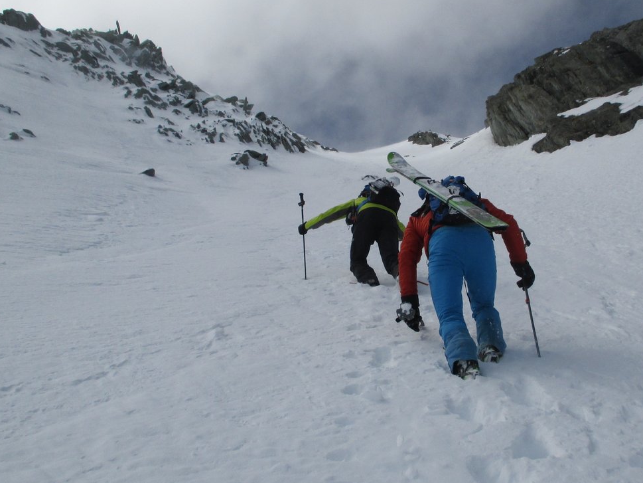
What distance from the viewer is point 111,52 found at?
66.8 meters

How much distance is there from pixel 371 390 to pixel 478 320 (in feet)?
4.48

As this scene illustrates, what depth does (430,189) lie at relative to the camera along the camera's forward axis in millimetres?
4818

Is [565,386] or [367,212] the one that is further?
[367,212]

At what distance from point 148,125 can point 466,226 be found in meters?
37.4

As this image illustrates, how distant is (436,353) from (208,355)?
2.10m

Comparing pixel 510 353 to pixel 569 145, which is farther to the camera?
pixel 569 145

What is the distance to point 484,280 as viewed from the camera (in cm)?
429

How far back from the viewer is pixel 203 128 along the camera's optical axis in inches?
1642

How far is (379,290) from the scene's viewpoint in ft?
21.5

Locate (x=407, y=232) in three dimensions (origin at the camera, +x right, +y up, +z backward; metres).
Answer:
(0.99, 0.10, -5.05)

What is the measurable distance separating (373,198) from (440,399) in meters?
4.66

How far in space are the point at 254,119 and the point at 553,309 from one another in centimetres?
5483

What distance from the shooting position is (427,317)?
5408mm

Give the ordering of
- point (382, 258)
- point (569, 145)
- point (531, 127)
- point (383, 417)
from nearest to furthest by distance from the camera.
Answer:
point (383, 417), point (382, 258), point (569, 145), point (531, 127)

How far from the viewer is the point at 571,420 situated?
2.92 m

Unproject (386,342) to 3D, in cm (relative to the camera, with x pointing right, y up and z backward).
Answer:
(69, -104, -462)

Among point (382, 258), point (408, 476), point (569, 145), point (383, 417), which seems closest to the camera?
point (408, 476)

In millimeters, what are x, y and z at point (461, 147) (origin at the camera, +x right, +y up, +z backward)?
(16101, 10712, -49804)

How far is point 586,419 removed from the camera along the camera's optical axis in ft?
9.60

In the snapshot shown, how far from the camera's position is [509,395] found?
3.34m

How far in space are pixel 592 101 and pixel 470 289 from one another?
34.1 m

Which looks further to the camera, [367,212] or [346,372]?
[367,212]
